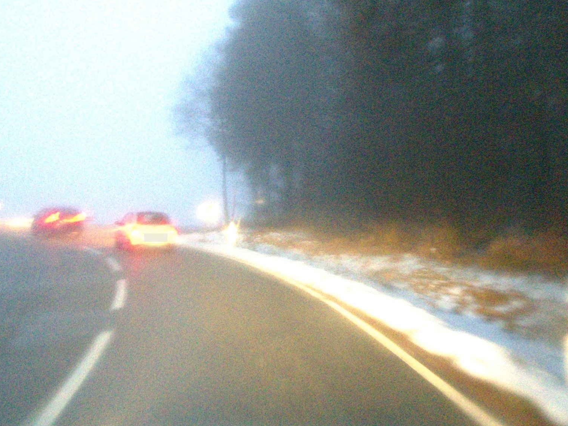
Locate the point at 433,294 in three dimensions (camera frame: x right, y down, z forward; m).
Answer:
(3.05, 1.58, 12.36)

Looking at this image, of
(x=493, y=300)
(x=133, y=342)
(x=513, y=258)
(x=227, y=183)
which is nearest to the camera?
(x=133, y=342)

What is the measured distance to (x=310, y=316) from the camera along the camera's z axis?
855cm

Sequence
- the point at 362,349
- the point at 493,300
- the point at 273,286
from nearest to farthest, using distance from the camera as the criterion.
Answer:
the point at 362,349 < the point at 493,300 < the point at 273,286

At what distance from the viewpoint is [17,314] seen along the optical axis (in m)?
9.17

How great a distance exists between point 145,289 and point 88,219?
67.4 feet

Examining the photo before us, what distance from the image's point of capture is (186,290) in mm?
11507

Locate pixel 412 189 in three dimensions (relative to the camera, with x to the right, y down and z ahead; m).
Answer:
(4.07, -0.70, 19.12)

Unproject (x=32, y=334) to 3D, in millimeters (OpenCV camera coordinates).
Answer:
(-3189, 1473, 7710)

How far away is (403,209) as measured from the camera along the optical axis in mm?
20353

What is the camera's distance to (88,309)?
9521 mm

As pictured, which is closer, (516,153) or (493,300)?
(493,300)

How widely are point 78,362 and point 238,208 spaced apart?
18992mm

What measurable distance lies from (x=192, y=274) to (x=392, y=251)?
7.24 meters

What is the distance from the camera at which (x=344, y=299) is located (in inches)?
384

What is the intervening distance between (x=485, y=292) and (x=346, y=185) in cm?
1717

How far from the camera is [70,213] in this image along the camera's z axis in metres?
30.5

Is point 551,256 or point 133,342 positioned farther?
point 551,256

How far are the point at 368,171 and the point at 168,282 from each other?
11.4m

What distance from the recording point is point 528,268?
13.0 meters

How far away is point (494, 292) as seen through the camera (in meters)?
11.1

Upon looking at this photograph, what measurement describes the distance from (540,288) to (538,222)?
249 cm

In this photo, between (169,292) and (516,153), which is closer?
(169,292)
